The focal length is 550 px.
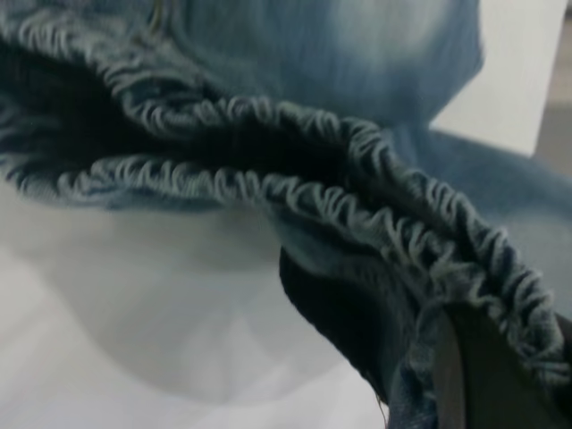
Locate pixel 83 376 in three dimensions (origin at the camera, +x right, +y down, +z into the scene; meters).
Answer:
(-0.109, 0.082, 0.290)

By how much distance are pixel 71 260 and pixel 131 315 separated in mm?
52

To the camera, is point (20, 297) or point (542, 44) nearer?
point (20, 297)

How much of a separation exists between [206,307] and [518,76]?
21.57 inches

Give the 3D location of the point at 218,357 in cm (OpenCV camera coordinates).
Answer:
(-4.9, 9.1, 36.8)

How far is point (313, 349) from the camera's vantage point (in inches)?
17.91

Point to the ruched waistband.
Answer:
(357, 206)

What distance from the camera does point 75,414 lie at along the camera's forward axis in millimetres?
289

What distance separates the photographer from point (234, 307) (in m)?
0.371

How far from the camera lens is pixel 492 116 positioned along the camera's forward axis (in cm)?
65.9

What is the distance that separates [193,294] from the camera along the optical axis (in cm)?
34.0

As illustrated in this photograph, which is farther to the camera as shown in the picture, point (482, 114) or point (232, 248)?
point (482, 114)

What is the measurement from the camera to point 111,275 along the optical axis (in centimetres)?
29.2

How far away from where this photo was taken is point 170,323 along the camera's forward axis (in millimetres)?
331

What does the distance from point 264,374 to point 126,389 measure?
12.3 centimetres

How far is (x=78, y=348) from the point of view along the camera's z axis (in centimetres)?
28.5

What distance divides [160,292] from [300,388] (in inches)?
7.21
